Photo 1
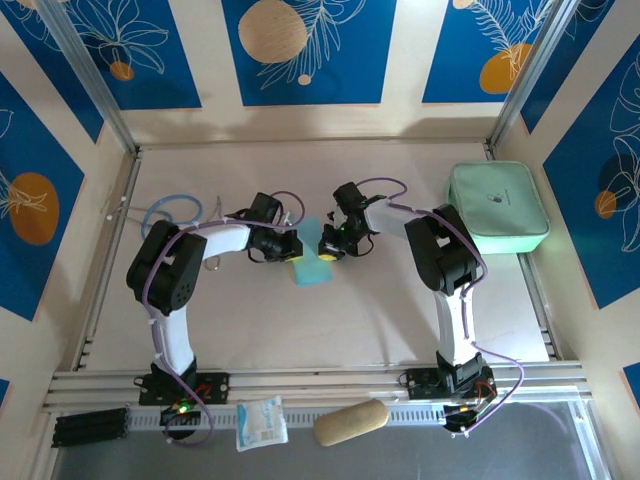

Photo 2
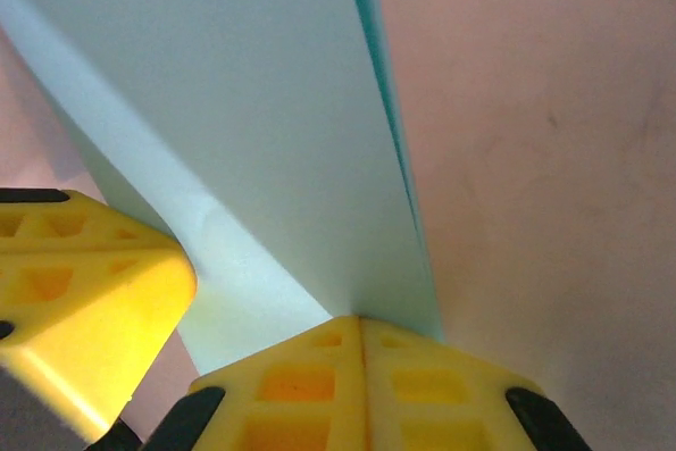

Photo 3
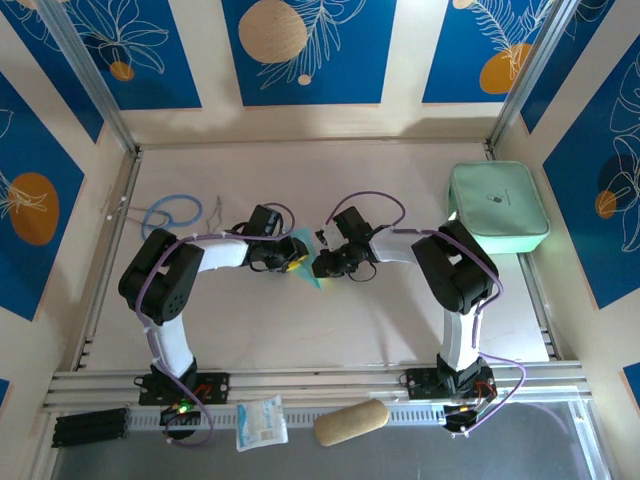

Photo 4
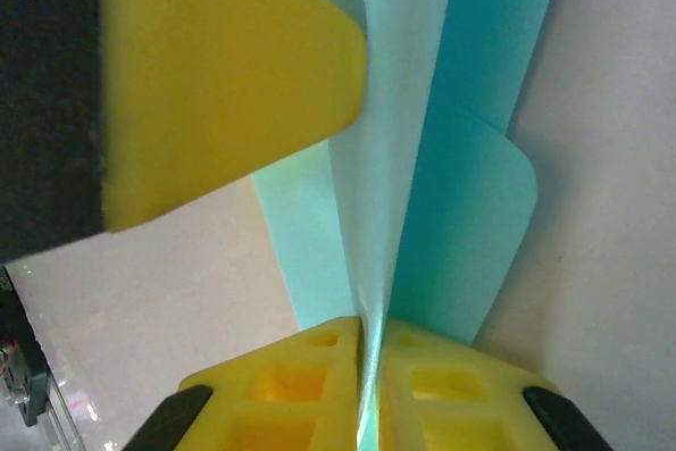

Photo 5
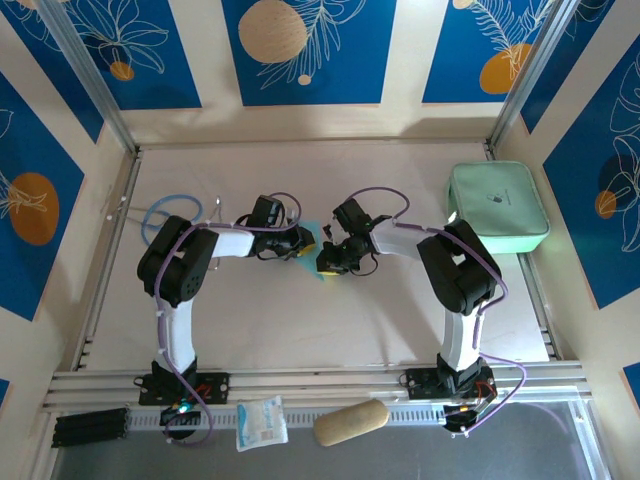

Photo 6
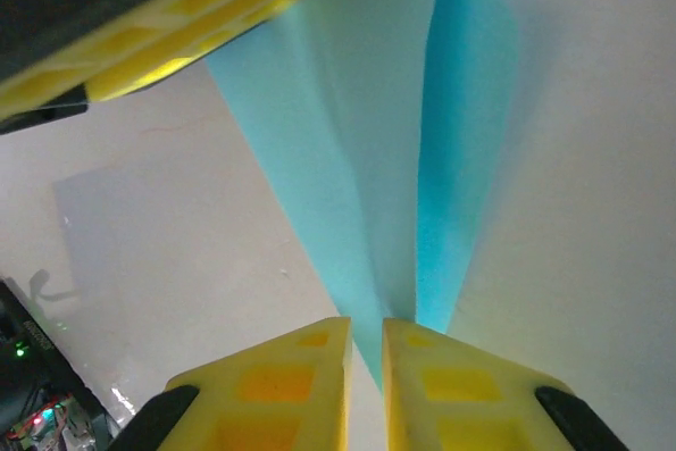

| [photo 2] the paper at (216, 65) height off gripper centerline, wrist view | 5.5 centimeters up. |
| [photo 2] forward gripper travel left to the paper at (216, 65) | 1.0 centimeters. |
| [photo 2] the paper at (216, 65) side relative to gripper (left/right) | Left. |
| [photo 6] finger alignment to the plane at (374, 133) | 0.1 centimeters to the right, 4.0 centimeters up. |
